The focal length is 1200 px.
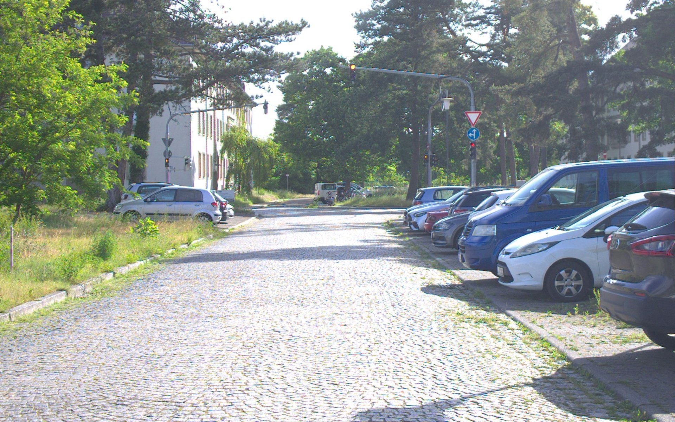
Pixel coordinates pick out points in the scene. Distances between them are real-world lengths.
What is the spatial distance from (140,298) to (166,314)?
2402 millimetres

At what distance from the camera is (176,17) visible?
60.7m

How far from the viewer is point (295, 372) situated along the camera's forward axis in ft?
31.6

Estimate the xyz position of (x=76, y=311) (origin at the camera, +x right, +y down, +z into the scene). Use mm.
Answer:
(-3347, 1348, 15554)

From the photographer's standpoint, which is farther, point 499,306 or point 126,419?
point 499,306

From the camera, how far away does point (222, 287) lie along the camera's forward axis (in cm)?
1794

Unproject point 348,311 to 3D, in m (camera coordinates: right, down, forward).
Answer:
(0.17, 1.29, 14.92)

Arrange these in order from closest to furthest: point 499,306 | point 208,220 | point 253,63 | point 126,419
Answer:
point 126,419, point 499,306, point 208,220, point 253,63

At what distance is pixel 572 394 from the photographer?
9363 millimetres

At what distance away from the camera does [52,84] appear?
1530 inches

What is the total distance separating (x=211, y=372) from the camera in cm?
961

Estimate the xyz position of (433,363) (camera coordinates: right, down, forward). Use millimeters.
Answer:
(838, 1330, 10265)

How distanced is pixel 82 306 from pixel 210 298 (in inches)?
67.3

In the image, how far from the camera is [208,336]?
12.0 meters

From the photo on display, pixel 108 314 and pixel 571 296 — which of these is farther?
pixel 571 296

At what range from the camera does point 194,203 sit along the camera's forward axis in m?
41.9

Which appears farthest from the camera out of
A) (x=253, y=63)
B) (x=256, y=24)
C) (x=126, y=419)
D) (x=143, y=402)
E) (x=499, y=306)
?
(x=256, y=24)

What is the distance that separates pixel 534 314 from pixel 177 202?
92.5ft

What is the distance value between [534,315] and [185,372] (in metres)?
6.38

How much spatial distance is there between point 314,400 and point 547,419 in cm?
162

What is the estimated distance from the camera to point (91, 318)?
1443cm

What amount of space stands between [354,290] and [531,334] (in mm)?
4945

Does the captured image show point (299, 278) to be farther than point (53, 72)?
No
